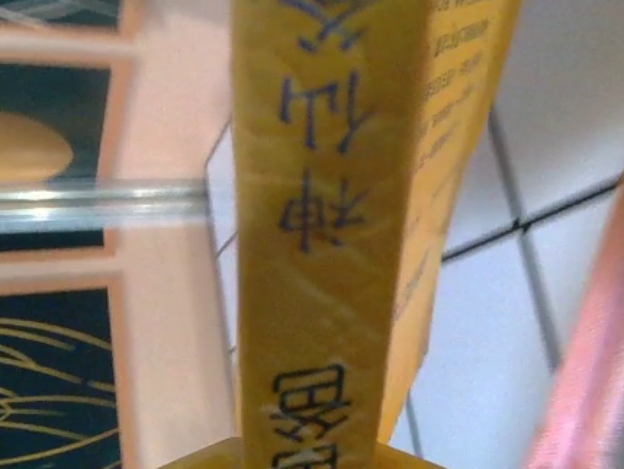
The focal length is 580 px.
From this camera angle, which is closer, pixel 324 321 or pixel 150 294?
pixel 324 321

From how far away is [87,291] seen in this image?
23.69 inches

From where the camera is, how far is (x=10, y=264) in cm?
57.9

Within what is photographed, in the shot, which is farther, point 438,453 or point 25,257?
point 25,257

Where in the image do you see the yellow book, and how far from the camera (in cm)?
(337, 164), 4.7 cm

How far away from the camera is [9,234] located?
58.7 centimetres

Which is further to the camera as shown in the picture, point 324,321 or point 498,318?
point 498,318

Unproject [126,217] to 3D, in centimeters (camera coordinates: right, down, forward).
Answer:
(-20.6, -1.9, 62.8)

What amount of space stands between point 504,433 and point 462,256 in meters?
0.074

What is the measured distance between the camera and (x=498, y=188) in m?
0.228

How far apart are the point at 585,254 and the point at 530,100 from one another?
5.9 centimetres

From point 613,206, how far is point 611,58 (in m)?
0.045

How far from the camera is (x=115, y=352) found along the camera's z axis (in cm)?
59.4

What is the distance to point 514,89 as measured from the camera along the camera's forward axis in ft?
0.715

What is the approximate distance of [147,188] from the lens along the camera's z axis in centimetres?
63.2

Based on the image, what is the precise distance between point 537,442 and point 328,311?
0.194 meters

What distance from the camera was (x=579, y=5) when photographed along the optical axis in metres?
0.192

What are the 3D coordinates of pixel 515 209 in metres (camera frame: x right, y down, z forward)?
(0.076, -0.009, 0.220)
